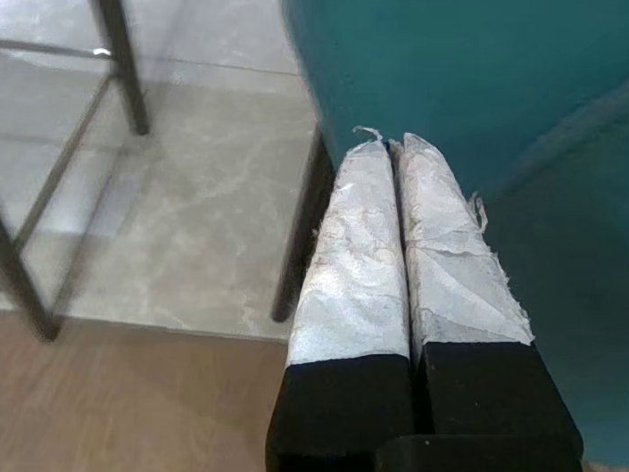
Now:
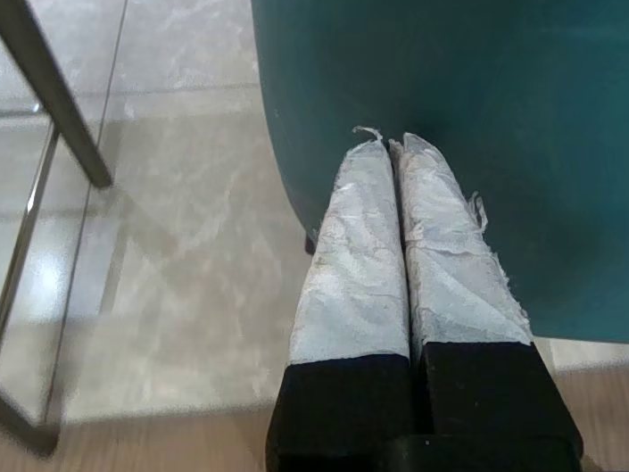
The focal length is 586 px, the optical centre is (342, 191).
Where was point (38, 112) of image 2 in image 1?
[102, 60]
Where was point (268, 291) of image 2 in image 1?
[266, 246]
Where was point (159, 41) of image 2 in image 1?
[215, 23]
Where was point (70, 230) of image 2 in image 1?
[104, 164]
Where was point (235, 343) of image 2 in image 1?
[229, 283]
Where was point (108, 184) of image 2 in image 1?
[145, 132]
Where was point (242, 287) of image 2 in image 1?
[244, 239]
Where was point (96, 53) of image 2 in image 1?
[157, 24]
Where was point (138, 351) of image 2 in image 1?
[143, 273]
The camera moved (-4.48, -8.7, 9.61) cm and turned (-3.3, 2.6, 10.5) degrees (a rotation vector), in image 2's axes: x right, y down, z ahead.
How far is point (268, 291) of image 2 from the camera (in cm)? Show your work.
Match in image 1: (266, 246)
Lens distortion: small
Without the rotation = (266, 246) rotated by (3.3, -2.6, -10.5) degrees = (248, 228)
Shift in y = 228 − 291 = -63 px
Pixels from centre = 228 − 191 = 37 px
Depth = (focal length × move down − pixels from centre × move ahead) / shift = (586 × (-8.7) − 37 × 9.61) / (-63) = (-5098.2 − 355.57) / (-63) = -5453.77 / (-63) = 86.6 cm
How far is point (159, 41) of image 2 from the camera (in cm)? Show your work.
Match in image 1: (215, 23)
Lens distortion: small
Without the rotation = (215, 23) rotated by (3.3, -2.6, -10.5) degrees = (152, 13)
Shift in y = 13 − 41 = -28 px
Pixels from centre = 13 − 191 = -178 px
Depth = (focal length × move down − pixels from centre × move ahead) / shift = (586 × (-8.7) − (-178) × 9.61) / (-28) = (-5098.2 − (-1710.58)) / (-28) = -3387.62 / (-28) = 121.0 cm
